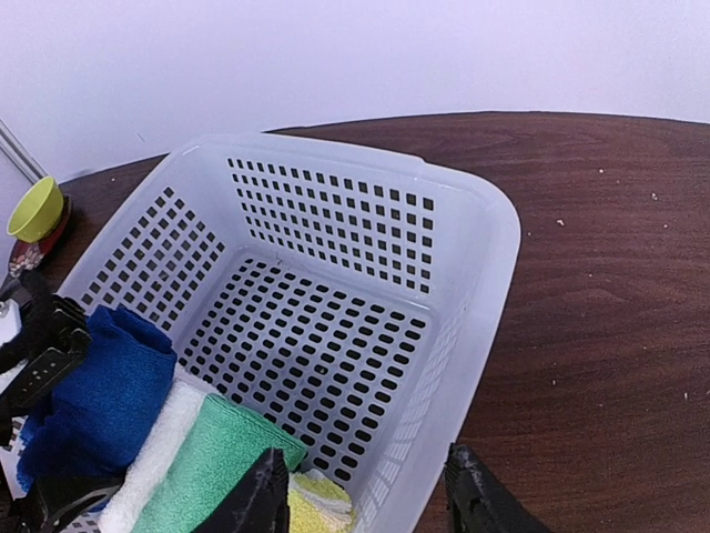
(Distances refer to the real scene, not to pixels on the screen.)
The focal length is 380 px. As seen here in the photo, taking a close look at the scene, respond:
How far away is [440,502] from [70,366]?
212mm

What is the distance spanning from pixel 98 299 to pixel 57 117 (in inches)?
16.80

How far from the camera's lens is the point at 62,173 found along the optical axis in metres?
0.528

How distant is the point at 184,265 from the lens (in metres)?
0.287

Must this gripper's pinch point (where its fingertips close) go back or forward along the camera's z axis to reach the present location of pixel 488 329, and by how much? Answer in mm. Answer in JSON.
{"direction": "forward", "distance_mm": 53}

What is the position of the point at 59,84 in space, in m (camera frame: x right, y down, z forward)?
(-0.432, -0.257, 0.376)

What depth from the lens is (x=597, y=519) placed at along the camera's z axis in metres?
0.163

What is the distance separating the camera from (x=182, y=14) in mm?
312

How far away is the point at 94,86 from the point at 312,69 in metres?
0.311

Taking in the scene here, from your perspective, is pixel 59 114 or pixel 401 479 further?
pixel 59 114

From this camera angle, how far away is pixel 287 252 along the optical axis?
30.4 cm

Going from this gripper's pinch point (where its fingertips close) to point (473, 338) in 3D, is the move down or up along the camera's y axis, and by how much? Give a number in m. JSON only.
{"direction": "up", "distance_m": 0.025}

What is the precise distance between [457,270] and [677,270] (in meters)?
0.205

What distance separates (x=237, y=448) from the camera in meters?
0.184

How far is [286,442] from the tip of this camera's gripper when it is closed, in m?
0.111

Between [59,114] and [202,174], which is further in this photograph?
[59,114]

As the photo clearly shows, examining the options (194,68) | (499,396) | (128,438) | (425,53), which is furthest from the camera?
(194,68)

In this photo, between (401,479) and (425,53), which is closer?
(401,479)

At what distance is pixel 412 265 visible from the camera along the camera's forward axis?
244 mm

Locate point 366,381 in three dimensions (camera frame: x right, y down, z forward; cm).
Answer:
(0.4, 7.8, 24.3)

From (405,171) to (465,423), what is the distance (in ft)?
0.518

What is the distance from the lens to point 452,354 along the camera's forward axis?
0.470ft

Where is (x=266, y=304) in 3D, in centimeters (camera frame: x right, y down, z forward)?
(-7.4, 3.2, 29.3)

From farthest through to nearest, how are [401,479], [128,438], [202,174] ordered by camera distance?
[202,174] → [128,438] → [401,479]

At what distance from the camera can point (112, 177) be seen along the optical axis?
48.4 centimetres

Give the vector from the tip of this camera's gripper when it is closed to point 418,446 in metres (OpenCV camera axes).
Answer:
(0.020, 0.012, 0.033)

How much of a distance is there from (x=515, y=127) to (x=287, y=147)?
10.13 inches
